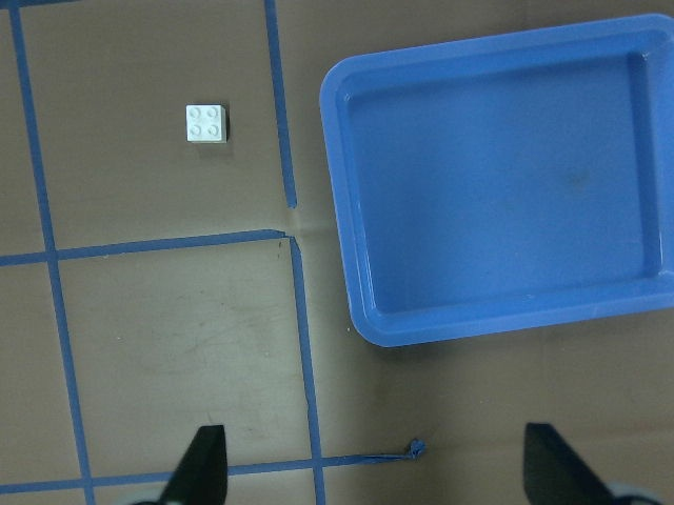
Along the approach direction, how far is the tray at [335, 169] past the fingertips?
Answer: 29.5 centimetres
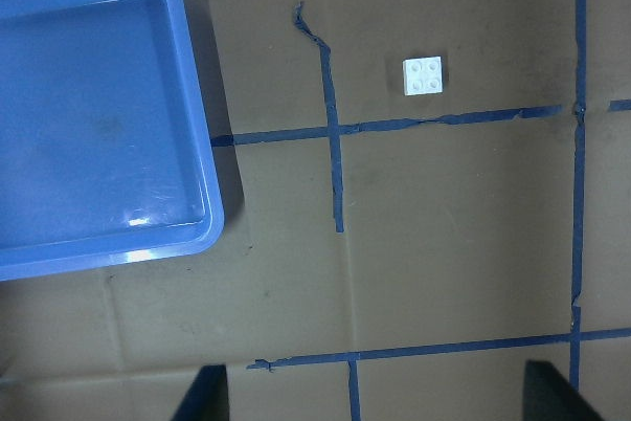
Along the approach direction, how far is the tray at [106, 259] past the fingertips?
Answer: 30.4 centimetres
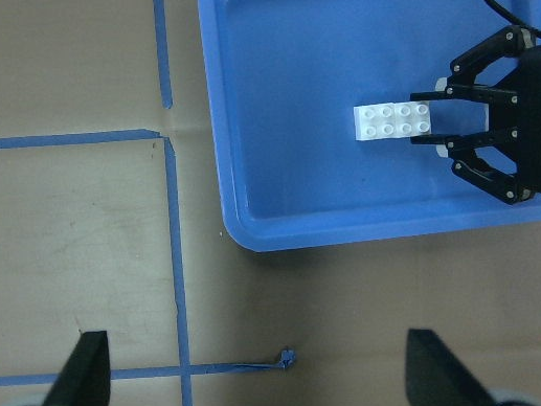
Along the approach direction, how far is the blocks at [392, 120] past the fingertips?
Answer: 29.6 centimetres
